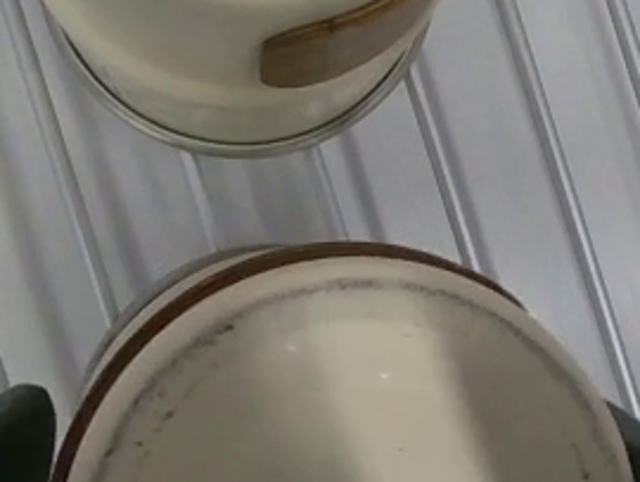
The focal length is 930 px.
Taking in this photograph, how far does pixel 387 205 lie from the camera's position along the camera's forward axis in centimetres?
22.8

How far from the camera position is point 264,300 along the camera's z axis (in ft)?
0.324

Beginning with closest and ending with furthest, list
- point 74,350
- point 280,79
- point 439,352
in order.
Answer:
point 439,352, point 280,79, point 74,350

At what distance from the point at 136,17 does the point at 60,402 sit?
127 millimetres

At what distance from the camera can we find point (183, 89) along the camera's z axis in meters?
0.139

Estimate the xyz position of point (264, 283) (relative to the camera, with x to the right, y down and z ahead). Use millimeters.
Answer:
(-6, 5, 100)

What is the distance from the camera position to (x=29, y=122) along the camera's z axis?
0.220 metres

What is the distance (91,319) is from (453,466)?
0.139 meters

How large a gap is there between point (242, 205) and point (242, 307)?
0.127 meters

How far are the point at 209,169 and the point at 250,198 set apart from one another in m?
0.012

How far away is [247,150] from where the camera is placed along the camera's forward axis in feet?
0.618

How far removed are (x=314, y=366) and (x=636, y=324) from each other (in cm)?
15.8

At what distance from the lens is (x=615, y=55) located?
0.236 m

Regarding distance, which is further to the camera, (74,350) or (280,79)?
(74,350)

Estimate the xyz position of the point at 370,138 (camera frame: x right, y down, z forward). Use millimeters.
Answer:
(12, -25, 228)

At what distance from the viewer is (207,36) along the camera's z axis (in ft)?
0.372

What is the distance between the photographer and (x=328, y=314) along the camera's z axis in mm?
98

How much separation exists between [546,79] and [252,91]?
0.392ft

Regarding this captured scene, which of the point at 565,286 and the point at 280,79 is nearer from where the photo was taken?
the point at 280,79

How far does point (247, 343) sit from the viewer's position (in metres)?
0.098

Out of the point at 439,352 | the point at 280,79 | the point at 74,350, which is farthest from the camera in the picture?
the point at 74,350

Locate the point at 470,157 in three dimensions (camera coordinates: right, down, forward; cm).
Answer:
(3.7, -2.0, 23.1)

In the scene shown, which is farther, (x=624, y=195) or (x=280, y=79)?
(x=624, y=195)
